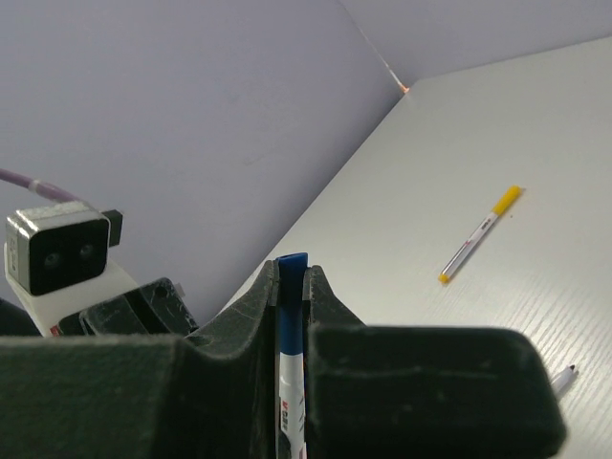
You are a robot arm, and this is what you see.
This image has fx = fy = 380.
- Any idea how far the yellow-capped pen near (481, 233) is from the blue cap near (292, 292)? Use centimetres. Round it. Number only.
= 34
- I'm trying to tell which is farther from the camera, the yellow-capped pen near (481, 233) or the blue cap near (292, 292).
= yellow-capped pen
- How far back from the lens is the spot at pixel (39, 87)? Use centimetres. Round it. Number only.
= 59
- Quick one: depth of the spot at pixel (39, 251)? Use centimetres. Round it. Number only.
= 19
